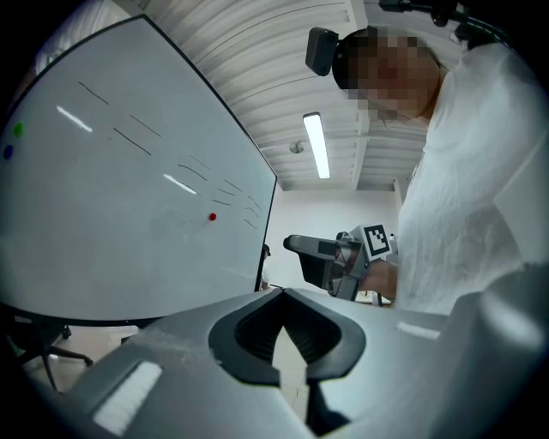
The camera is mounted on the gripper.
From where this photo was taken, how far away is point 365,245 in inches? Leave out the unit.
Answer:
7.7
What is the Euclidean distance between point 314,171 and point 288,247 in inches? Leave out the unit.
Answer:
108.8
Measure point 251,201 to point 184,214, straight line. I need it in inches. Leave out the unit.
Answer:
15.8
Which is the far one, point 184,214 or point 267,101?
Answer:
point 267,101
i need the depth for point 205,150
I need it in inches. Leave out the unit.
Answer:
16.9
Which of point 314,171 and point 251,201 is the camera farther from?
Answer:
point 314,171
